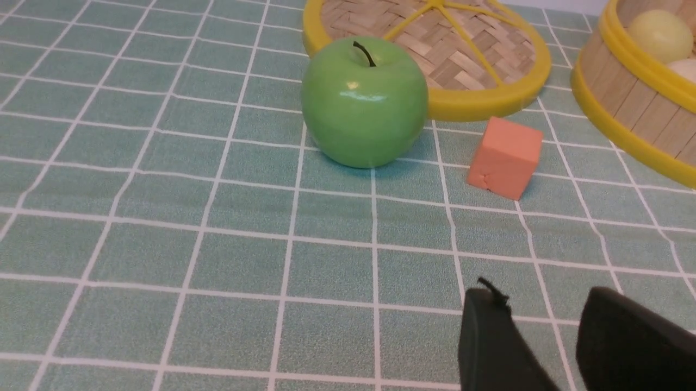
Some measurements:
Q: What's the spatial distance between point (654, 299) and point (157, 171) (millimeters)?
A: 301 mm
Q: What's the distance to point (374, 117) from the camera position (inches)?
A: 11.2 in
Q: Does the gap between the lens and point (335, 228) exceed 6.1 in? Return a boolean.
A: True
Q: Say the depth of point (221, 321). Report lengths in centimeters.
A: 23.3 cm
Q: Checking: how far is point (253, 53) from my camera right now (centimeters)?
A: 39.8 cm
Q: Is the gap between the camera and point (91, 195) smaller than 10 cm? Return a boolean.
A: False
